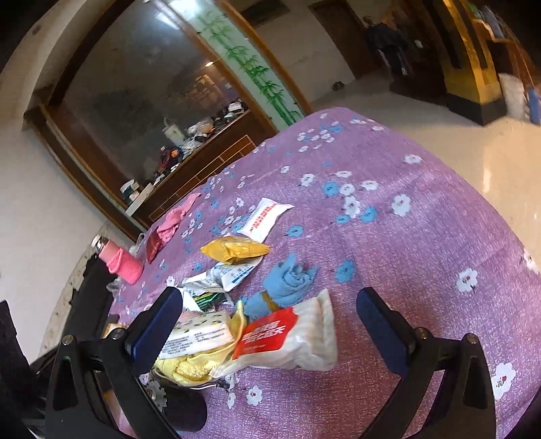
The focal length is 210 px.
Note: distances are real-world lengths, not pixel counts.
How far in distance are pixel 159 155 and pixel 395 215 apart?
157.0 centimetres

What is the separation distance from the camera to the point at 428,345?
0.05 metres

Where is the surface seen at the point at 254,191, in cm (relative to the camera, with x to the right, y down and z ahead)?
(-3.0, -7.1, 41.4)

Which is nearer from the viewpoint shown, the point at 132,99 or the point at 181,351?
the point at 181,351

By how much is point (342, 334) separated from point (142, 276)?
57.6cm

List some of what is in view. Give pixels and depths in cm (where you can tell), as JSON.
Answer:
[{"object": "tissue pack", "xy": [199, 331], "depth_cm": 15.1}, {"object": "yellow pouch", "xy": [236, 250], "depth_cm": 25.3}, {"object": "person", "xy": [389, 44]}, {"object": "white sachet", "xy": [267, 216], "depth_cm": 31.9}, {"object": "rolled blue towel", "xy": [287, 283], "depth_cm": 18.3}, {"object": "pink knit-covered bottle", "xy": [121, 263], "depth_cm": 50.0}]

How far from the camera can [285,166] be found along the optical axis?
1.400ft

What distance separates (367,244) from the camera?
0.617ft

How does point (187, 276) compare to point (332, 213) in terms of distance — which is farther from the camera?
point (187, 276)

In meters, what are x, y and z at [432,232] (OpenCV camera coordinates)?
(0.146, 0.005, 0.145)

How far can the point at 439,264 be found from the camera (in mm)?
125

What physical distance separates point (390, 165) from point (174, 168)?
4.216ft

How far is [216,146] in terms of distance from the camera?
1122mm

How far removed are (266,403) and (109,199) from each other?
199.7cm

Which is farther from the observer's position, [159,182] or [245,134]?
[159,182]

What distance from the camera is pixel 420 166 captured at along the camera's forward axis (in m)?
0.19

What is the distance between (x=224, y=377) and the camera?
0.17 metres

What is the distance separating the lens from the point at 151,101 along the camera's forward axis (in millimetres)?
1047
